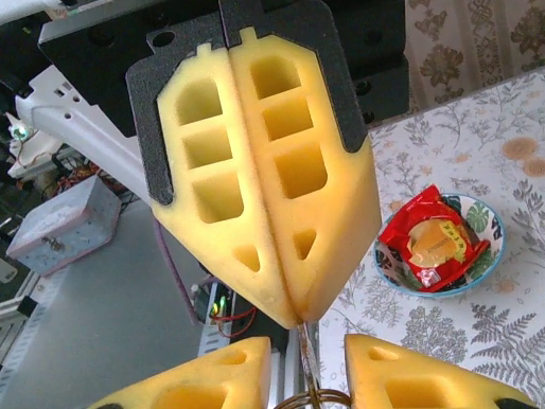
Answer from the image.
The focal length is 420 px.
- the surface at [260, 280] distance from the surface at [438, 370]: 1.5 inches.
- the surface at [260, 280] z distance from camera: 3.4 inches.
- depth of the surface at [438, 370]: 2.8 inches.
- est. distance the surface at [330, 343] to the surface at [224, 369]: 14.9 inches.
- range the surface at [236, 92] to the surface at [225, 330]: 17.6 inches.
